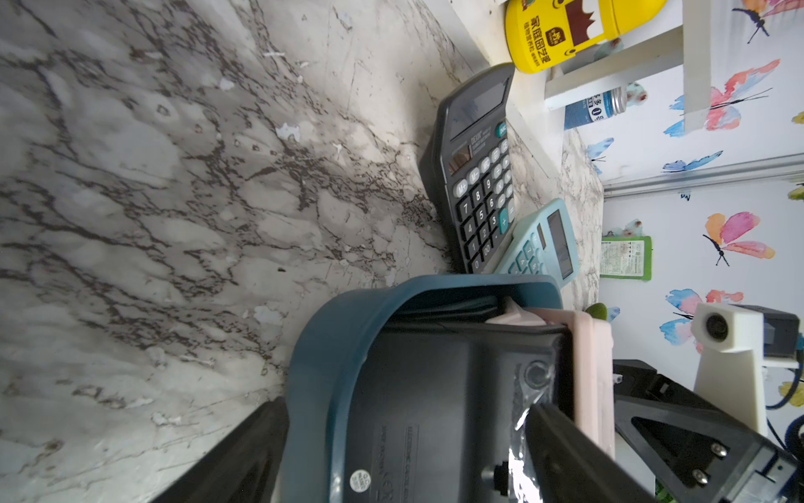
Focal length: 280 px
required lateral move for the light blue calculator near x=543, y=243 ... right
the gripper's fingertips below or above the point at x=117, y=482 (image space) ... above
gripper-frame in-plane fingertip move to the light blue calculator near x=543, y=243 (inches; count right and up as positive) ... 6.2, -1.8
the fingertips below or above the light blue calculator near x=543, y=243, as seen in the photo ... below
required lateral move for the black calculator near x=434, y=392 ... right
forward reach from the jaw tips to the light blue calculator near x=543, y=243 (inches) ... 9.2
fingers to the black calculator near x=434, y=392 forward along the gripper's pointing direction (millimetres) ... 23
